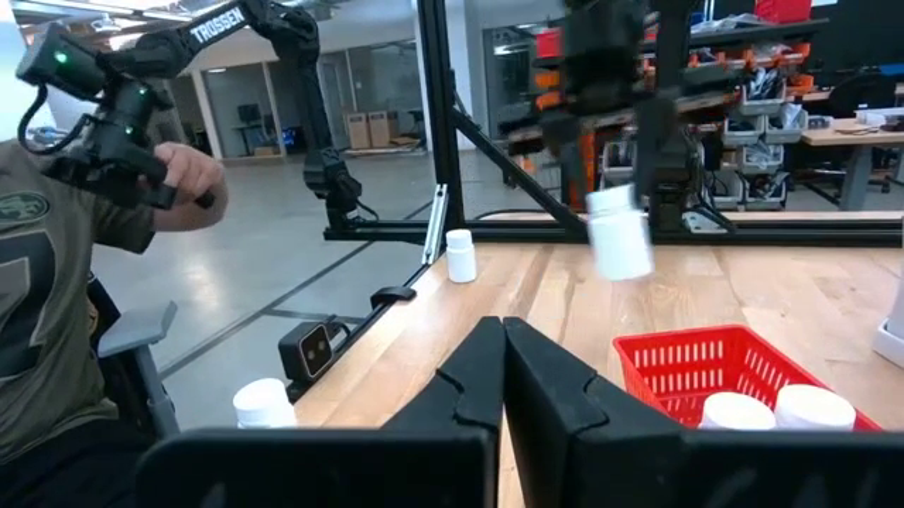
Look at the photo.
What gripper opening do I need for the bottle at <616, 220>? Tell me briefly. My estimate is 4.2 centimetres.
Which has more distance from the camera: the round cap at <736, 411> or the red basket at <688, 364>? Tell me briefly. The red basket.
From where this photo was taken, how far away is the bottle at <616, 220>? Tell me briefly. The camera is 33.7 centimetres from the bottle at <616, 220>.
